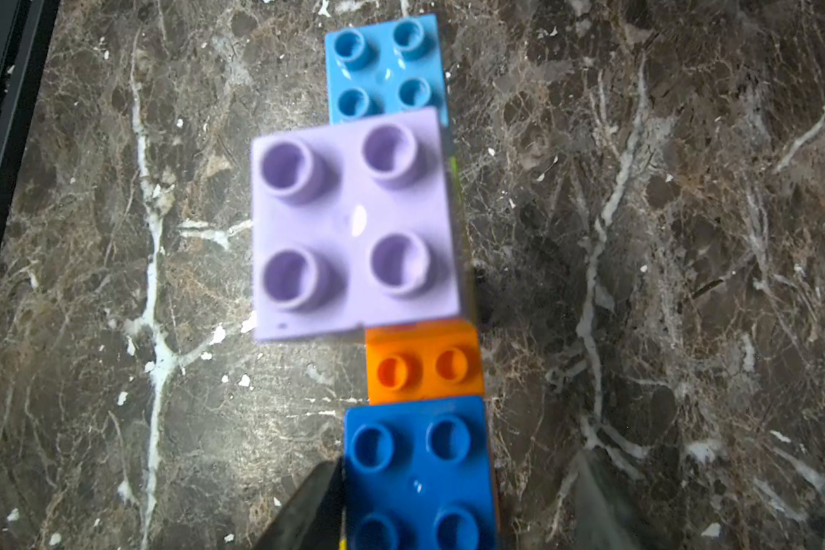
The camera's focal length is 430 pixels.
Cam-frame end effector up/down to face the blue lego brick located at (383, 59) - Up.
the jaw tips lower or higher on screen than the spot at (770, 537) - Higher.
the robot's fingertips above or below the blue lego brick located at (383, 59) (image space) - Below.
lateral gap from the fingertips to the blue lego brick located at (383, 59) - Left by 1.7 cm.
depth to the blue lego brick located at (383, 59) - 10.1 cm.
